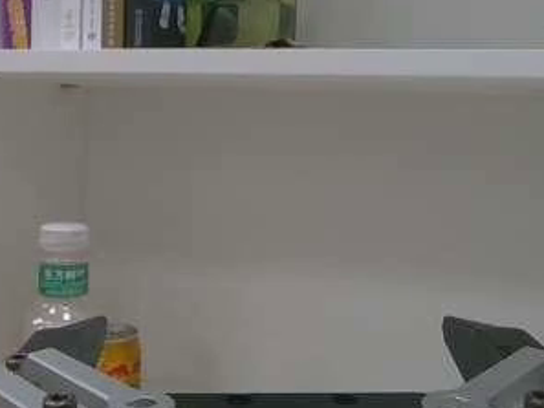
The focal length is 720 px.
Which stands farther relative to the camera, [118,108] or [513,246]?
[118,108]

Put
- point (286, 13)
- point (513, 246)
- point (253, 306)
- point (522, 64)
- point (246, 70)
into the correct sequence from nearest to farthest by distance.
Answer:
point (522, 64) → point (246, 70) → point (286, 13) → point (513, 246) → point (253, 306)

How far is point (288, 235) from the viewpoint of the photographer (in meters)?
0.763

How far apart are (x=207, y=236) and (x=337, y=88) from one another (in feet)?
0.756

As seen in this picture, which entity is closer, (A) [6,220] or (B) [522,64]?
(B) [522,64]

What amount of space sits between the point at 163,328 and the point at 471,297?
331 mm

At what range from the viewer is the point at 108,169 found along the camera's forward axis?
80.6cm

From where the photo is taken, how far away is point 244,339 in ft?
2.577

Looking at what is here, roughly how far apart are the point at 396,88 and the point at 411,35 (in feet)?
0.352

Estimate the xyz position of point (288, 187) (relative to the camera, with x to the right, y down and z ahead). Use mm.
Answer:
(16, -18, 758)

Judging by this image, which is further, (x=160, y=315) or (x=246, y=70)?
(x=160, y=315)

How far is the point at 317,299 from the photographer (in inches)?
29.97

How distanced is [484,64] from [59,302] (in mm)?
375

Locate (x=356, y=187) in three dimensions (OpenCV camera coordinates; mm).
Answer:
(85, -18, 740)

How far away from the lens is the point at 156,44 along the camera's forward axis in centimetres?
59.2

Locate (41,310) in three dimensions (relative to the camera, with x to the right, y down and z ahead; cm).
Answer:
(-19.1, 8.7, 59.2)

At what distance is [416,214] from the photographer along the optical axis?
0.727 meters

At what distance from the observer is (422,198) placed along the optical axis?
28.51 inches

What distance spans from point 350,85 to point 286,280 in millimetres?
260

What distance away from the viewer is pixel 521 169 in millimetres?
698

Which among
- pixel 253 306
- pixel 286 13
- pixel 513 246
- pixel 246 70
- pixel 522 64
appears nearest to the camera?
pixel 522 64

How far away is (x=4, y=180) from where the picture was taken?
666 mm

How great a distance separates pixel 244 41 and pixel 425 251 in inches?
11.00
